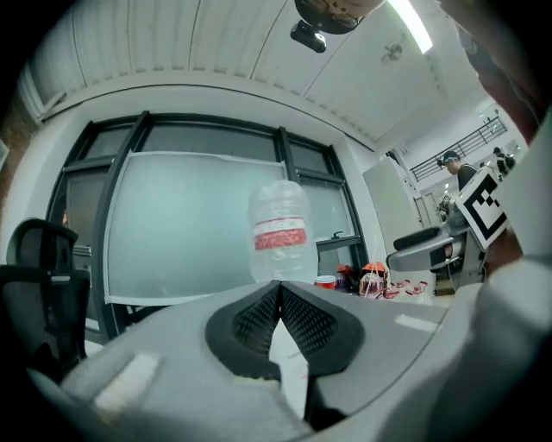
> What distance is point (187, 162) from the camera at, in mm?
1078 mm
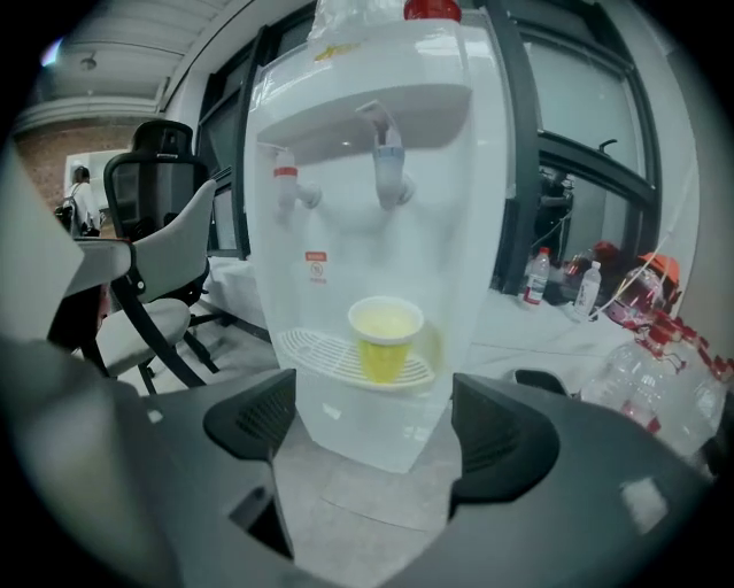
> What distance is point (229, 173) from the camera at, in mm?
932 mm
